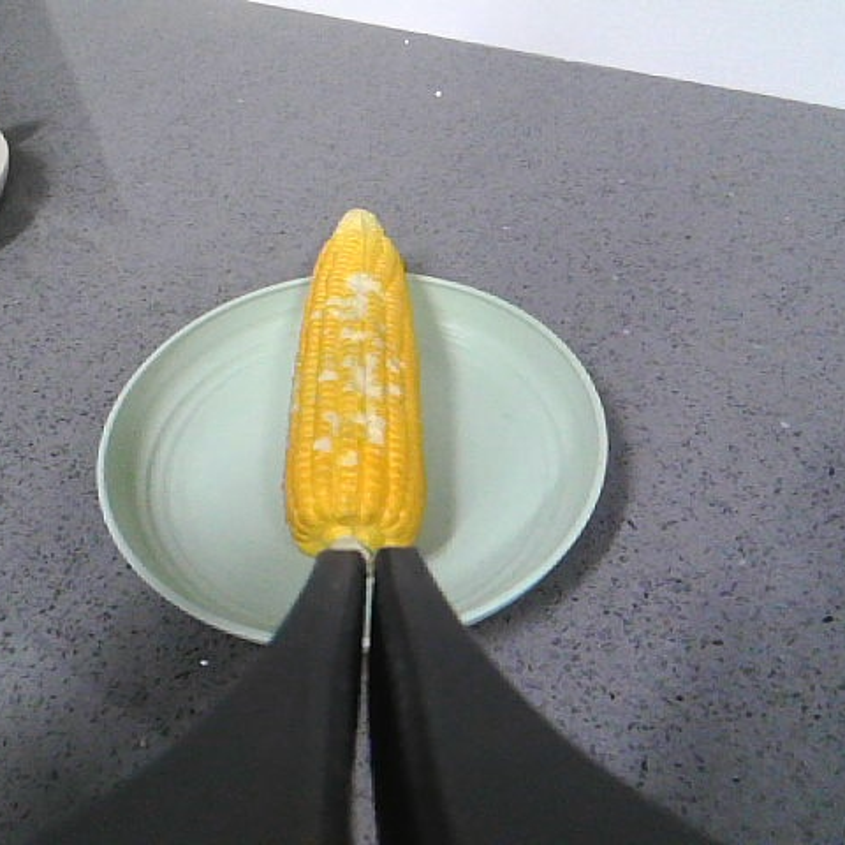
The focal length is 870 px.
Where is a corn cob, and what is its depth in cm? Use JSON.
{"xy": [358, 391], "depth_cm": 30.3}
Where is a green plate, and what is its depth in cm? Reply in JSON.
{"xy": [523, 440], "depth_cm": 33.5}
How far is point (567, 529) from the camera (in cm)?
28.7
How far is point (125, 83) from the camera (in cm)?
60.2
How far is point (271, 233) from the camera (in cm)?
46.2
